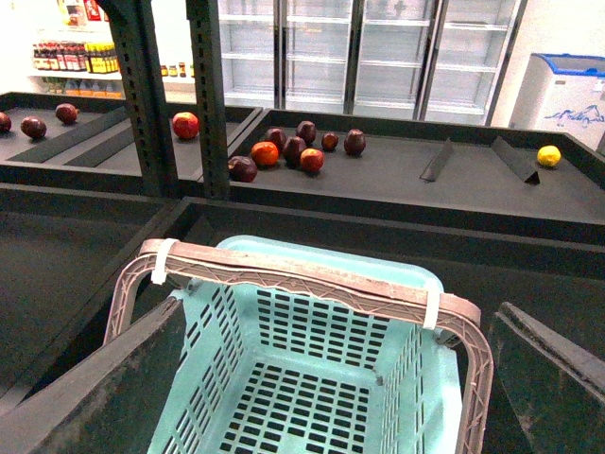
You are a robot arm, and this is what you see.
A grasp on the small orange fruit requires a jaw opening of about 0.1 m.
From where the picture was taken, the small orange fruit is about 1.2 m away.
